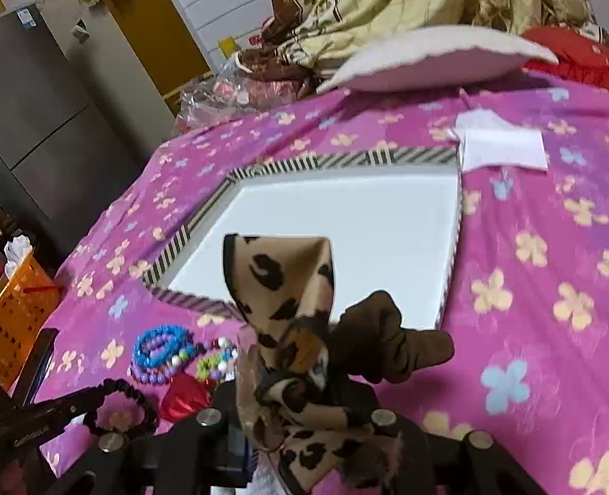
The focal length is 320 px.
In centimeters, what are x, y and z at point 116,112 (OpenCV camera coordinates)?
(-107.1, -80.7, 151.9)

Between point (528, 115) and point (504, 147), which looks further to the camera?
point (528, 115)

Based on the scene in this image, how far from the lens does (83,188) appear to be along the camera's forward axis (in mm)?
1180

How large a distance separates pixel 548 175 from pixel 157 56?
1.556 m

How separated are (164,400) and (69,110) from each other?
4.826ft

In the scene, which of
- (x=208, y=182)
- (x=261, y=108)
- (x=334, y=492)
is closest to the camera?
(x=334, y=492)

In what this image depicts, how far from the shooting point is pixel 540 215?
0.819ft

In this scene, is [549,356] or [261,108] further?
[261,108]

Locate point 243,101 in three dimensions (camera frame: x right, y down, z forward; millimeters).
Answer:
(-191, -472, 947)

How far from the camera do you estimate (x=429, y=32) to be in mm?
456

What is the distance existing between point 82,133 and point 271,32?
0.948 metres

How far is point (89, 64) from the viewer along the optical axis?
1304 millimetres

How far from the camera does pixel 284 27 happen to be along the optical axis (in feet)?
2.923

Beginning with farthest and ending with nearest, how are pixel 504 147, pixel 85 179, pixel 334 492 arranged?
pixel 85 179 > pixel 504 147 > pixel 334 492

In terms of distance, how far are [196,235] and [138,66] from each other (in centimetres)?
145.3

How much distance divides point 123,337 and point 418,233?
368 millimetres

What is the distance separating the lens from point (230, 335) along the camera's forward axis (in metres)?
0.292

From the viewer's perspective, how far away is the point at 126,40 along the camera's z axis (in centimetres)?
121.3

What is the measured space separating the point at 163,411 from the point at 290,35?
43.06 inches

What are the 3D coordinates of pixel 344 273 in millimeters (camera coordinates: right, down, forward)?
(37, 24, 295)

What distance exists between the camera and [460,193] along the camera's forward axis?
28.6 centimetres

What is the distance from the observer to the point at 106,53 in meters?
1.267

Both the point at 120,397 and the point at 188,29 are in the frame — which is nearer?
the point at 120,397
